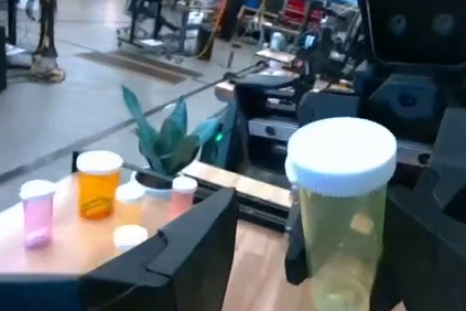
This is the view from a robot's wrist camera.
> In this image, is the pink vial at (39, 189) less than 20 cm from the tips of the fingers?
nope
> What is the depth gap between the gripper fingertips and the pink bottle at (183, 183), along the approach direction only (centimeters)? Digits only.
26.8
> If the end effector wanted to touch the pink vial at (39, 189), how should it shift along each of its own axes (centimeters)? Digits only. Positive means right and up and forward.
[-23.7, -9.6, 19.7]
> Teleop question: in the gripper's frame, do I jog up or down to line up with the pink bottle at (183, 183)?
down
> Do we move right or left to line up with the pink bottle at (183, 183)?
left
